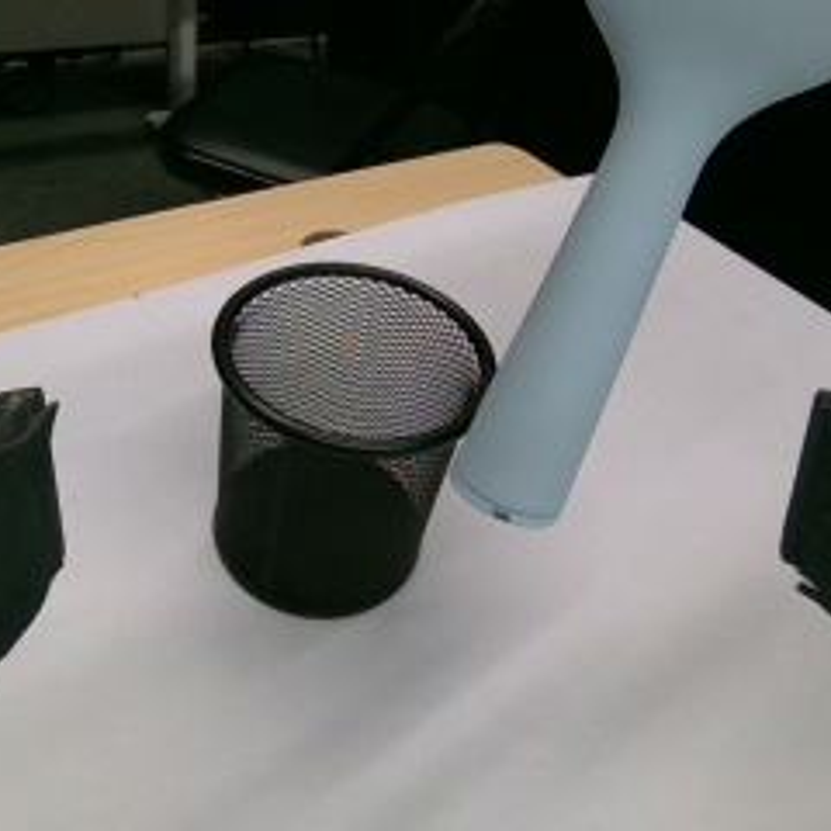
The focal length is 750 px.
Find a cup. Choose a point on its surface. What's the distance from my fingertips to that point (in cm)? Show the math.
Where the fingertips would meet: at (440, 429), depth ≈ 11.2 cm
Cup: at (354, 365), depth ≈ 28.4 cm
Ahead = object depth - fingertip depth = 28.4 - 11.2 = 17.2 cm
Right of the fingertips ≈ -1.7 cm
Down from the fingertips ≈ -2.1 cm
Straight-line distance = √(ahead² + right² + down²) = √(17.2² + (-1.7)² + (-2.1)²) = 17.4 cm
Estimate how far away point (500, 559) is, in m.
0.312
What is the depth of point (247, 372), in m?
0.263
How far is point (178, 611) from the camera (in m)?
0.271
